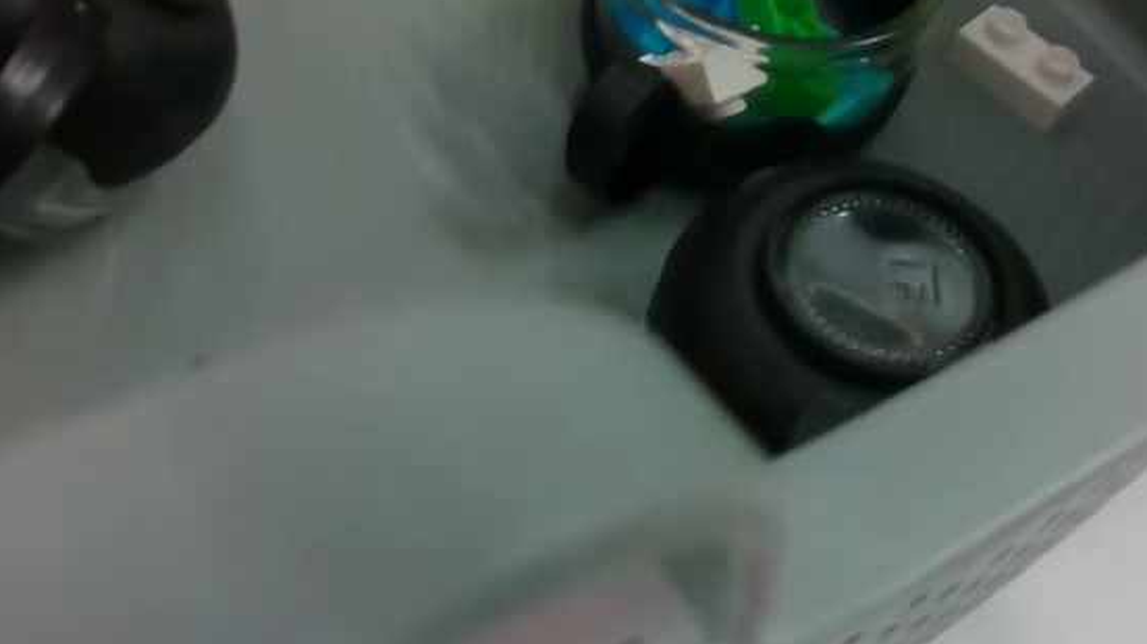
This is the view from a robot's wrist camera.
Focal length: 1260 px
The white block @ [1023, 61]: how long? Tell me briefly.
About 3.2 cm.
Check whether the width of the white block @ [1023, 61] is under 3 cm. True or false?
True
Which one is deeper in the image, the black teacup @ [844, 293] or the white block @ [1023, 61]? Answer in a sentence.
I think the white block.
